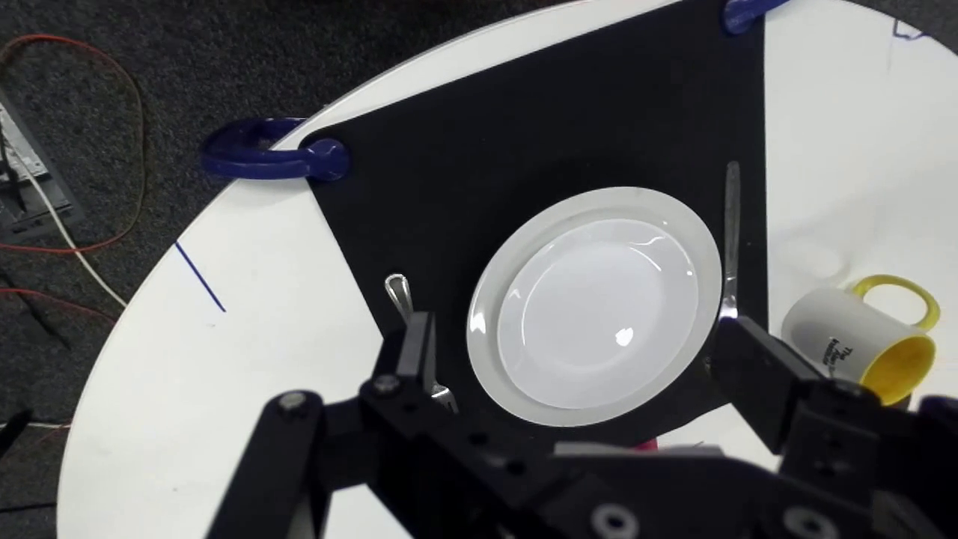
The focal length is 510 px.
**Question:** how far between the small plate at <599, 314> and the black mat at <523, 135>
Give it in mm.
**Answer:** Best guess: 181 mm.

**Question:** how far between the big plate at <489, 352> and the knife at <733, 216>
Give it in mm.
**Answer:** Best guess: 254 mm.

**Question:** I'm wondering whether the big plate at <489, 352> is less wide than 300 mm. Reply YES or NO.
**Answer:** YES

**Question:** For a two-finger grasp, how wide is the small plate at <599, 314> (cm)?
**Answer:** 23.7 cm wide.

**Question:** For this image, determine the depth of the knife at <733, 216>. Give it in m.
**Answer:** Depth: 0.467 m.

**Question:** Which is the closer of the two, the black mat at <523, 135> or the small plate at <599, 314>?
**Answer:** It looks like the black mat is nearer.

